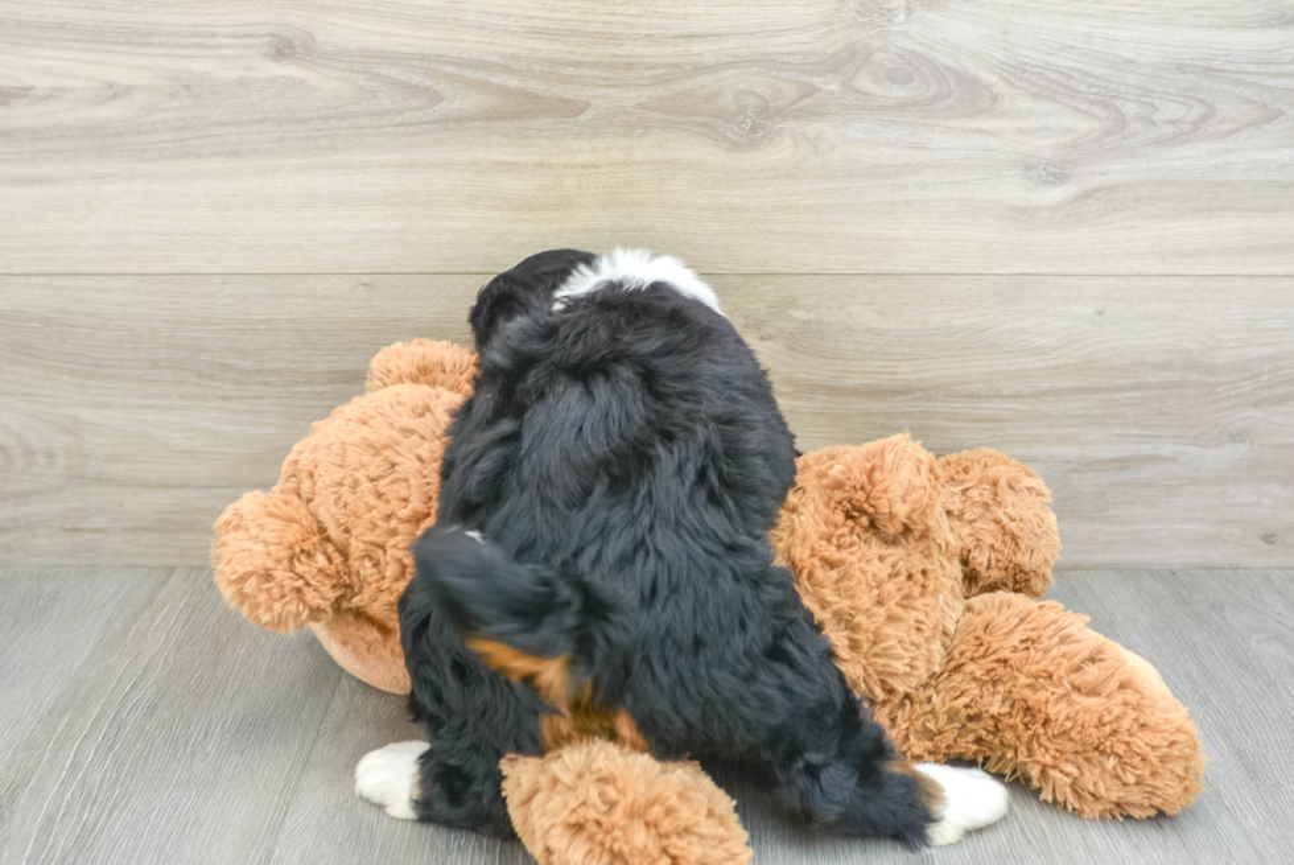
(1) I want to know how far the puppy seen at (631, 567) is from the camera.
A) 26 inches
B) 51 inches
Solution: A
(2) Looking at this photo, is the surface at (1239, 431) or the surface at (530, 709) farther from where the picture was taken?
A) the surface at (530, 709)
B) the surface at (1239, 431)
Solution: B
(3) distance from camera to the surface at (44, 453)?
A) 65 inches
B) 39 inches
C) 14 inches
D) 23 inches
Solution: B
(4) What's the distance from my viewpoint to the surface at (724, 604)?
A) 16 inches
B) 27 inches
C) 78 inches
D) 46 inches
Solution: B
